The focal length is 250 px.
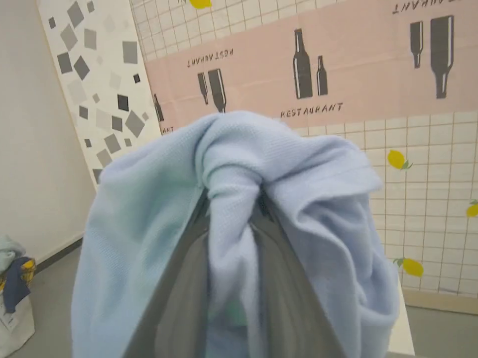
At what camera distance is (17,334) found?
2.860 feet

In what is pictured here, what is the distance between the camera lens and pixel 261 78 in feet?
2.408

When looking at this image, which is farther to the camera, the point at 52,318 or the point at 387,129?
the point at 52,318

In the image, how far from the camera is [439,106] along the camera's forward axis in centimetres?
61.0

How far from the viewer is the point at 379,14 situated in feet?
1.920

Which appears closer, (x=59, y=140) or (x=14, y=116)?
(x=14, y=116)

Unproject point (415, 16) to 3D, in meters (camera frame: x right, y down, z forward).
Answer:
(0.416, -0.385, 0.563)

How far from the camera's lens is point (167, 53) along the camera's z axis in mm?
808

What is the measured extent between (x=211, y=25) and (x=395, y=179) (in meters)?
0.709

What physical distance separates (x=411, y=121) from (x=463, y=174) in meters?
0.190

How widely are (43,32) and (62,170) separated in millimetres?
799

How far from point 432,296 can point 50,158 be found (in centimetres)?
189.0

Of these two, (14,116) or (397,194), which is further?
(14,116)

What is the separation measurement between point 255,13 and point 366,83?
36.4 cm

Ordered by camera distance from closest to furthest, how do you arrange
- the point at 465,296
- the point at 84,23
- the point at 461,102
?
the point at 461,102
the point at 465,296
the point at 84,23

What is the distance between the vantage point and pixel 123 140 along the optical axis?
3.357 feet

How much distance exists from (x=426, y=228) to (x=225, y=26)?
83.6cm

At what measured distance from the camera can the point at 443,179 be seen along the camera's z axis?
2.170 feet

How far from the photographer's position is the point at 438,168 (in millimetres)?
657

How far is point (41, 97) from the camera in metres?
1.290

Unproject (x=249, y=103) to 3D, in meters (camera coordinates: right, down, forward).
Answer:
(0.034, -0.243, 0.773)

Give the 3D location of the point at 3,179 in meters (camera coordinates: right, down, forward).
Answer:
(-1.218, 0.004, 1.154)

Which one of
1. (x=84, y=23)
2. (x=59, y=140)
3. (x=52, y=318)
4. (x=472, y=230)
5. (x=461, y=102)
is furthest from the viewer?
(x=59, y=140)
